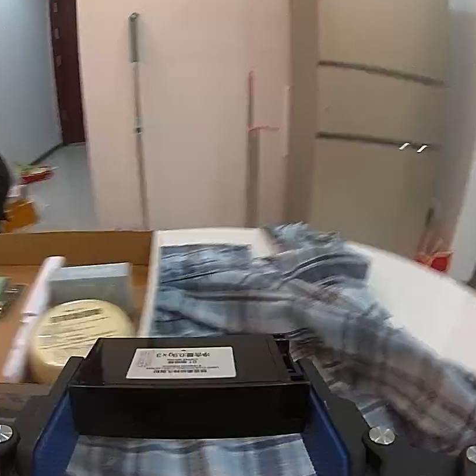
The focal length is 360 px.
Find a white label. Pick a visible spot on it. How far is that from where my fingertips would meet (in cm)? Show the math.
Where the fingertips would meet: at (189, 368), depth ≈ 12.9 cm
White label: at (215, 360), depth ≈ 10.7 cm
Forward = object depth − fingertip depth = 10.7 − 12.9 = -2.2 cm
Right of the fingertips ≈ 0.8 cm
Down from the fingertips ≈ -0.9 cm
Straight-line distance = √(forward² + right² + down²) = √((-2.2)² + 0.8² + (-0.9)²) = 2.5 cm
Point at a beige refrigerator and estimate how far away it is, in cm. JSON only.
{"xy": [384, 82], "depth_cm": 94.3}
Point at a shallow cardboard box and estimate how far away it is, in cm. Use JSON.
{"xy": [11, 256], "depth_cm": 35.5}
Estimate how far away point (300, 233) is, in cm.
38.6
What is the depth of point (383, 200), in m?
1.180
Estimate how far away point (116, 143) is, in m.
1.596
